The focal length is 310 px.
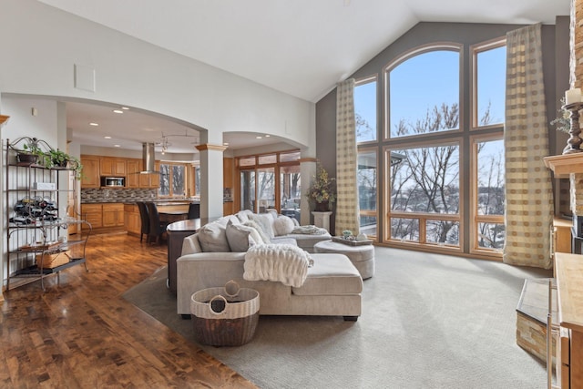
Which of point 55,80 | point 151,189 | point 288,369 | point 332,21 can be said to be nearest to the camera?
point 288,369

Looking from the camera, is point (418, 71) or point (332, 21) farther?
point (418, 71)

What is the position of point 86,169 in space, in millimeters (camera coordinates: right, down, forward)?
(-5807, -698, 8898)

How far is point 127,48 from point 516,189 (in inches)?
228

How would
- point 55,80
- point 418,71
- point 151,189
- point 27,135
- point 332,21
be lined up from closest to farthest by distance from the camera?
point 55,80
point 27,135
point 332,21
point 418,71
point 151,189

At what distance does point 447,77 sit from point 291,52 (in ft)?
9.26

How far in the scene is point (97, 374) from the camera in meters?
1.97

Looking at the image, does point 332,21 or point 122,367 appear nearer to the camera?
point 122,367

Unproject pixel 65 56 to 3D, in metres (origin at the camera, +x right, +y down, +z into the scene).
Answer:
(-2.50, -1.52, 3.46)

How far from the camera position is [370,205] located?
6.59 metres

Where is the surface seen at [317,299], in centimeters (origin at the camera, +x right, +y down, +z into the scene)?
(23, 91, 272)

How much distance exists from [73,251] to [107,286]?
280 centimetres

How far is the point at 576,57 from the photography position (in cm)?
317

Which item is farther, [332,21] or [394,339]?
[332,21]

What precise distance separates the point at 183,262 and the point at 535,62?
5.50 m

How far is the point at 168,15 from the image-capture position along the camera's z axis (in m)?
3.95

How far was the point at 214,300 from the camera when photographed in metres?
2.39

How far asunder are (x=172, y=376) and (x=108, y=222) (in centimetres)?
831

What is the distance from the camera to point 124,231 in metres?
9.03

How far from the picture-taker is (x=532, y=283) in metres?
2.91

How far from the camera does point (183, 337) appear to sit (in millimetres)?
2471

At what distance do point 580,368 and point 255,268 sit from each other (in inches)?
81.5

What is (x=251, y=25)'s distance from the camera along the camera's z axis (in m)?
4.54
